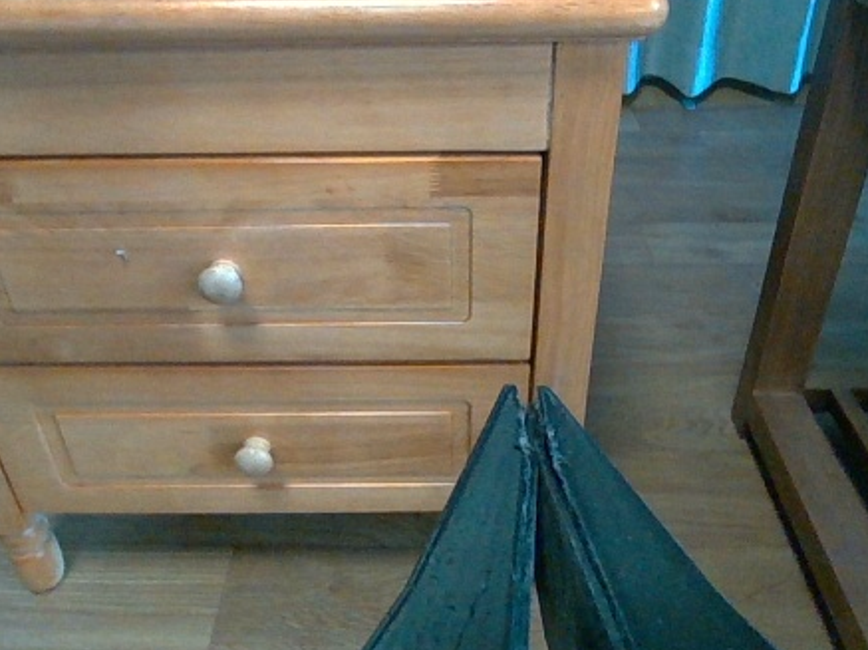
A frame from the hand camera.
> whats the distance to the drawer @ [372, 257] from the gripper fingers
approximately 0.366 metres
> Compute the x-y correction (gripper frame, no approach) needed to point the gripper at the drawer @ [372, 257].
0.050 metres to the left, then 0.178 metres down
